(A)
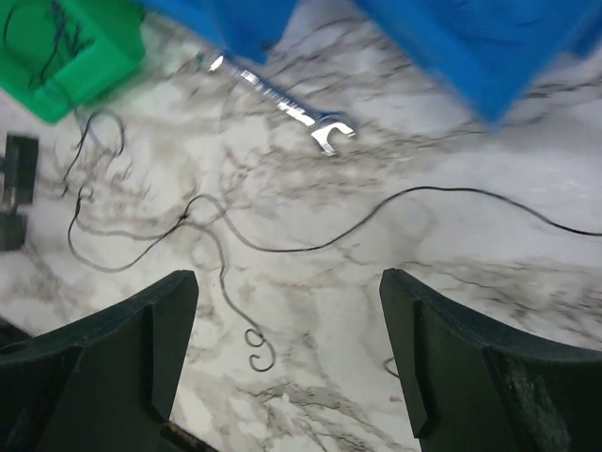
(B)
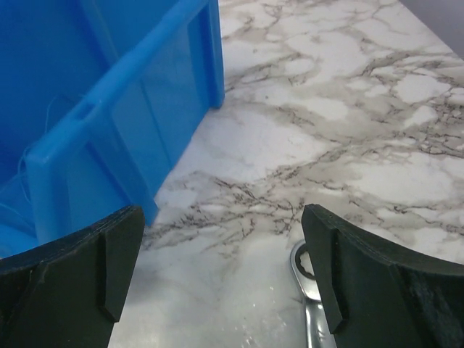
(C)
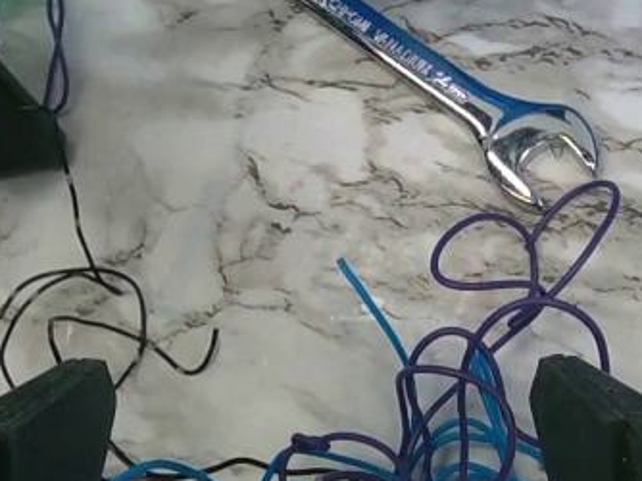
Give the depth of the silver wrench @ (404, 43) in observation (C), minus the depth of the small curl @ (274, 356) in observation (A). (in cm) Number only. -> -5.6
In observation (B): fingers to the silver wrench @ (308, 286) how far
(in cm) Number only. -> 8.0
